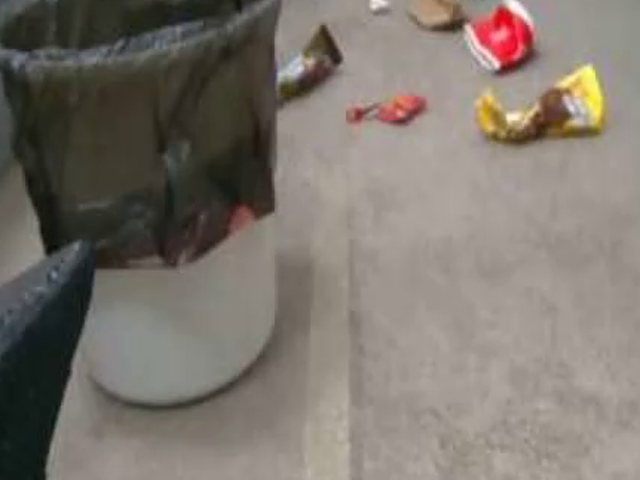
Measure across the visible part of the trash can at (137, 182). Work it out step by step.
True size ≈ 20.0 cm
Edge pixels: (25, 182), (272, 182)
Apparent size = 272 - 25 = 247 px
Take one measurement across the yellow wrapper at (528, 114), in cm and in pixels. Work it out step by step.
True size ≈ 17.4 cm
Edge pixels: (480, 126), (602, 97)
Apparent size = sqrt((602 - 480)^2 + (126 - 97)^2) = 125 px
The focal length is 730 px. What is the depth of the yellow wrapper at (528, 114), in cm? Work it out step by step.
Depth = focal length * true size / apparent size = 730 * 17.4 / 125 = 101.6 cm
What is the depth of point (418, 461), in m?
0.59
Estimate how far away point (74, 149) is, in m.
0.55
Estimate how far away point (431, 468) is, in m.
0.58
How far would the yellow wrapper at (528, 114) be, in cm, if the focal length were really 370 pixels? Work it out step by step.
Depth = focal length * true size / apparent size = 370 * 17.4 / 125 = 51.5 cm
